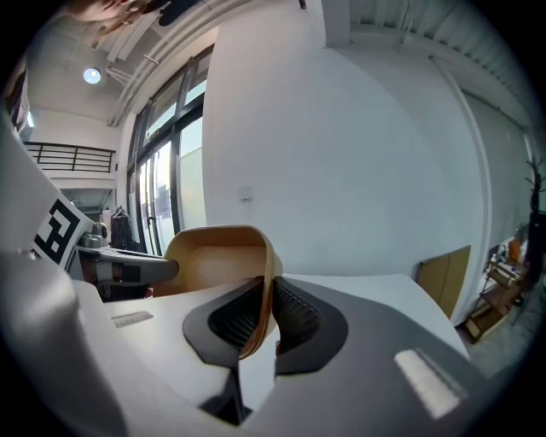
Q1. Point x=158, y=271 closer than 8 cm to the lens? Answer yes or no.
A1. no

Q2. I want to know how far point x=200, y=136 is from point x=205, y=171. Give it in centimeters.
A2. 88.4 cm

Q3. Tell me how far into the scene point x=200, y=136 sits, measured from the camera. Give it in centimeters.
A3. 134.5 cm

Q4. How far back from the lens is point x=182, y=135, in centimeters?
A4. 146.8 cm

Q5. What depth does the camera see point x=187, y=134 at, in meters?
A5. 1.435 m

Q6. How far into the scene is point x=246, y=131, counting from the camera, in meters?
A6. 0.773 m

